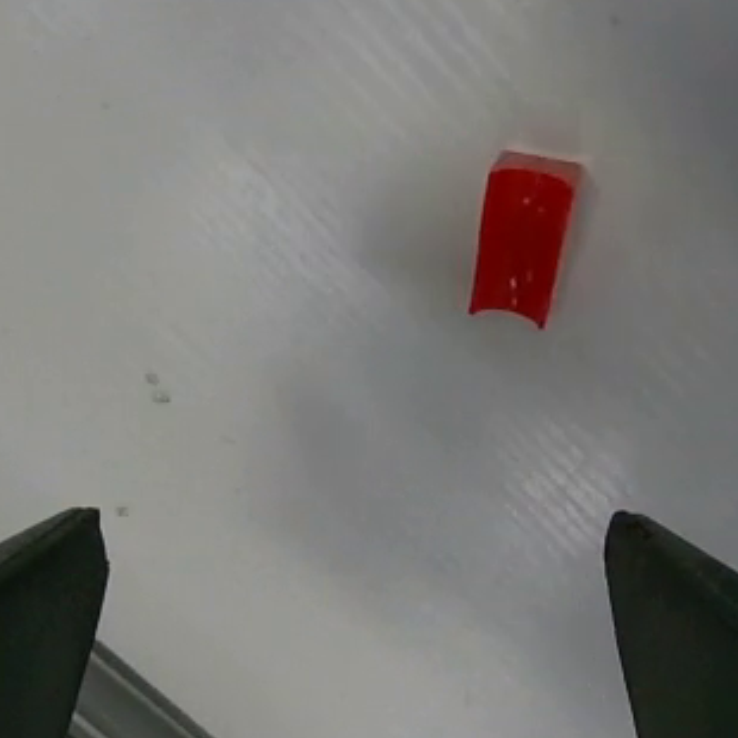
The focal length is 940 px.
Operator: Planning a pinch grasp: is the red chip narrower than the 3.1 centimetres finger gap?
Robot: Yes
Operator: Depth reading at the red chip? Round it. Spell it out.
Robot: Seventeen centimetres
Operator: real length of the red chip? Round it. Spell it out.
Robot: Three centimetres
